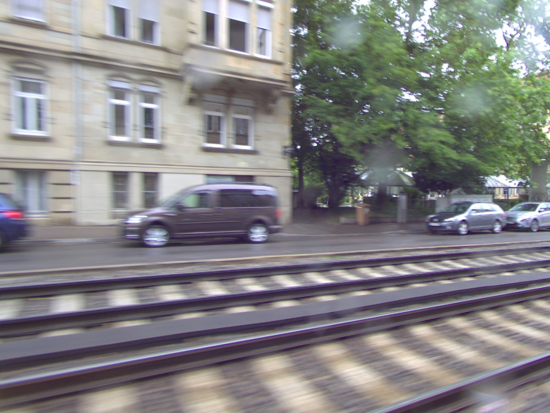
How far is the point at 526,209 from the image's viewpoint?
18.5 m

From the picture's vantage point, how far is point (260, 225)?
39.0ft

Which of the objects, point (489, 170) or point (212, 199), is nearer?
point (212, 199)

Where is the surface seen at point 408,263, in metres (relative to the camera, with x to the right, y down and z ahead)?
(3.00, 1.22, 8.14)

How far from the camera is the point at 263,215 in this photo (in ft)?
39.2

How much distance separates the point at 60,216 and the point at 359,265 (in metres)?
11.1

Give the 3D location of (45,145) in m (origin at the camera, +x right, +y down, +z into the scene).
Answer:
(-7.77, -2.00, 13.59)

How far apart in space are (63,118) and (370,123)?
38.1ft

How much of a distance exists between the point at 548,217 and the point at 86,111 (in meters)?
22.4

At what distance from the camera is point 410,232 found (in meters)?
15.5

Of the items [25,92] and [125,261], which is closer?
[125,261]

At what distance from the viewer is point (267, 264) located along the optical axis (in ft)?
23.7

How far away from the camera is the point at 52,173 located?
1365 centimetres

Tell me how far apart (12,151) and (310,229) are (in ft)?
35.5

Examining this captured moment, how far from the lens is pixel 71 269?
6308 mm

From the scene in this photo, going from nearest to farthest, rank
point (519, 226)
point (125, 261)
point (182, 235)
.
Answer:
point (125, 261) < point (182, 235) < point (519, 226)

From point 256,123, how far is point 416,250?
9.73m

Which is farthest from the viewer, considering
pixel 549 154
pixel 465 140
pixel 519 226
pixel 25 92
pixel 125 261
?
pixel 549 154

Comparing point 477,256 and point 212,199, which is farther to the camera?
point 212,199

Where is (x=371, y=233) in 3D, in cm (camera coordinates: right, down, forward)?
(389, 105, 1475)

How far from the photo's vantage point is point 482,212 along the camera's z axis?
54.5 feet

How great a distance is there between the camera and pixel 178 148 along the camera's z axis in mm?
15382

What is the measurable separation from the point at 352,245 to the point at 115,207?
9.30 metres
